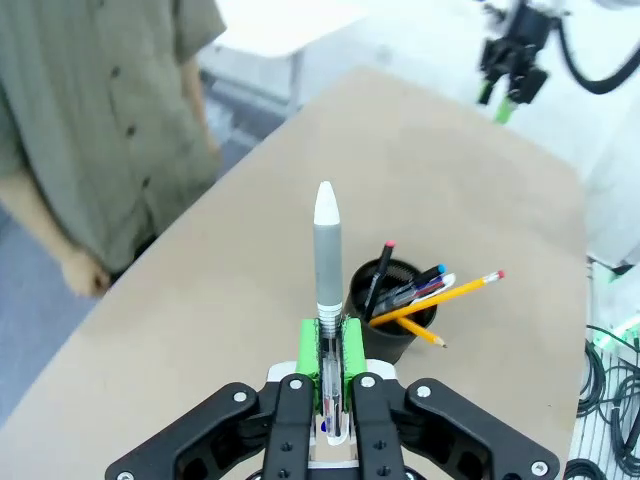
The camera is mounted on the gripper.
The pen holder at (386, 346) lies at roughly 31.2 centimetres from the camera.
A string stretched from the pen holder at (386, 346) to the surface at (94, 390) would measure 30.7 centimetres.
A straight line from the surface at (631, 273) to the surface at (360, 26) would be 161.8 centimetres long.
